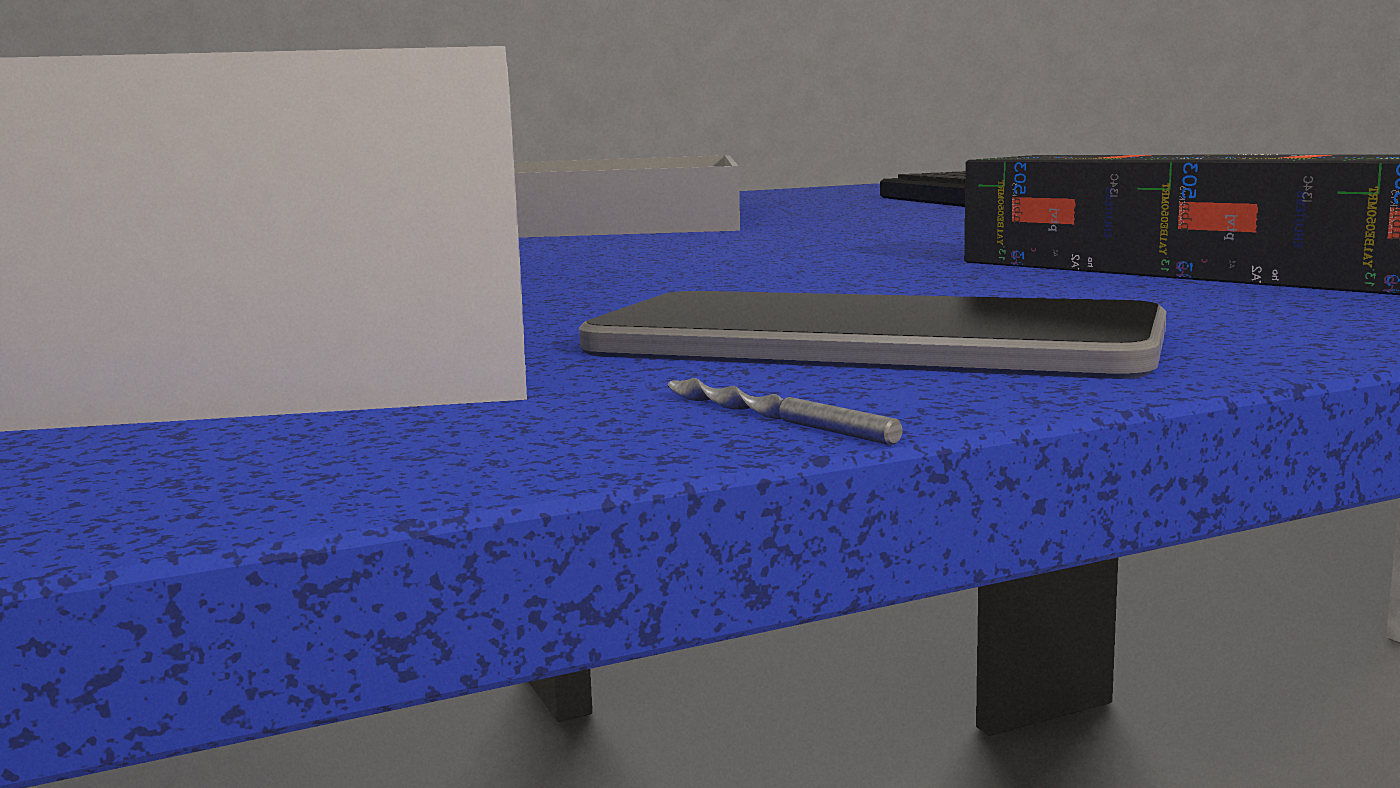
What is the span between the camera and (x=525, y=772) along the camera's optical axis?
1.968 meters

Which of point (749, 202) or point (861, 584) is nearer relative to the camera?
point (861, 584)

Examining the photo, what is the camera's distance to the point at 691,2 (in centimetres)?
373.5

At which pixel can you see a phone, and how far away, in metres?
(889,332), 0.298 metres

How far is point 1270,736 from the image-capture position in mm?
2006

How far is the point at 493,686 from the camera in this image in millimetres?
202

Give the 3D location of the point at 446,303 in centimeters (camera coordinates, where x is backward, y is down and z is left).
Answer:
(-26.9, -1.9, 5.4)

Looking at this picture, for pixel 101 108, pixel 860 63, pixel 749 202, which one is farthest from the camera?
pixel 860 63

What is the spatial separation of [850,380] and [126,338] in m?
0.155

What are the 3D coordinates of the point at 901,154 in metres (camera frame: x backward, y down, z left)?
(-3.849, -0.733, -0.616)

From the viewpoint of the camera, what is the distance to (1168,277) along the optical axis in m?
0.438

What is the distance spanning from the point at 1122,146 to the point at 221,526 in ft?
13.112

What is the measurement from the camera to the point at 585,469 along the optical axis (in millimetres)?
219

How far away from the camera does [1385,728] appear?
2020 millimetres

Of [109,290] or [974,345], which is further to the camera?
[974,345]

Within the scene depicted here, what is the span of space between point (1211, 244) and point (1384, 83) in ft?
13.222

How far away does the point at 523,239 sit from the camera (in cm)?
66.9

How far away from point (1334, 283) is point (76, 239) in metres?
0.356
